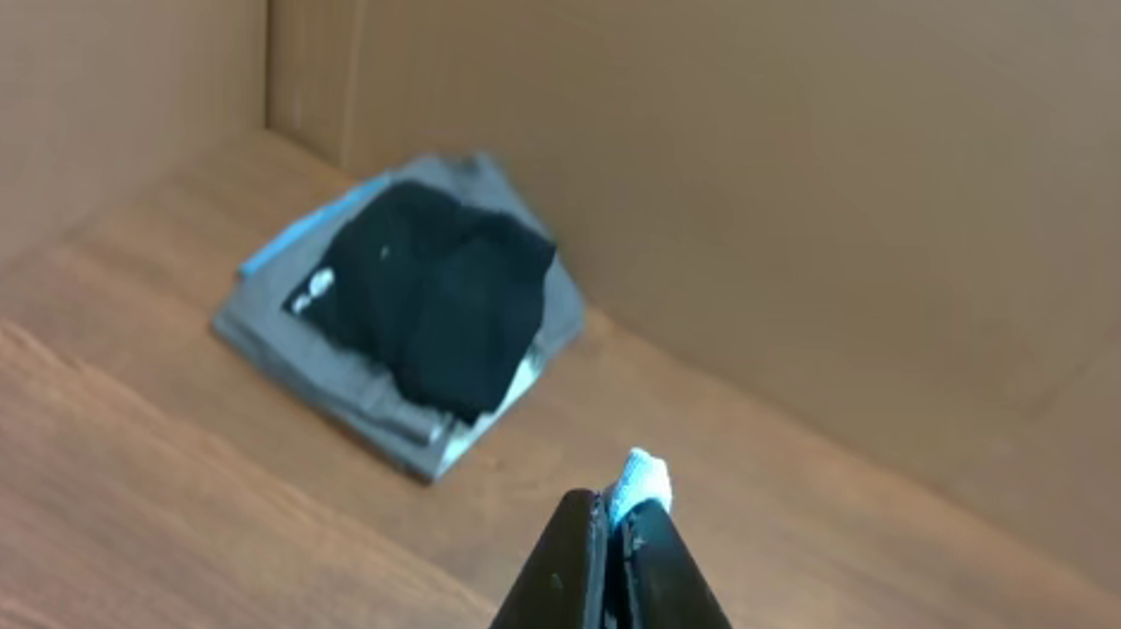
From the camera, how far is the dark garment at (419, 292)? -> Estimated at 0.703 m.
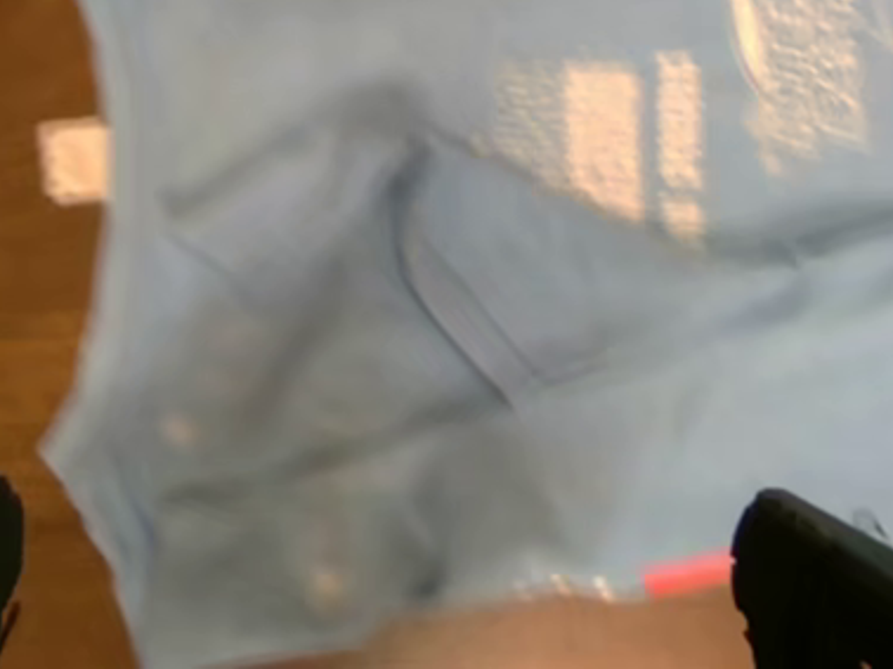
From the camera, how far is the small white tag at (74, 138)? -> Estimated at 0.275 m.
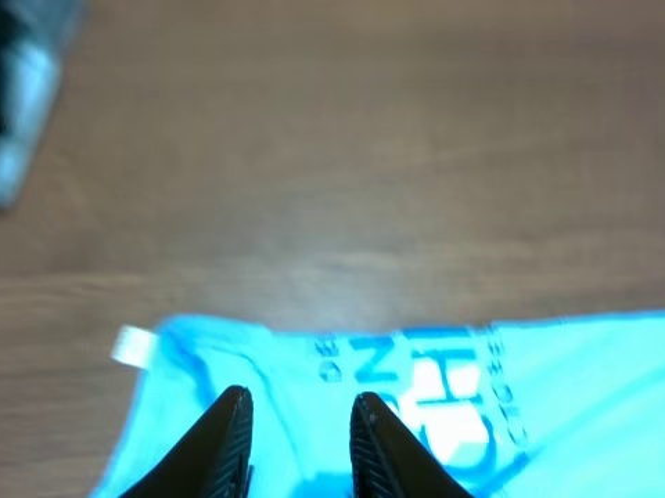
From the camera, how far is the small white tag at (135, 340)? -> Estimated at 0.337 m.
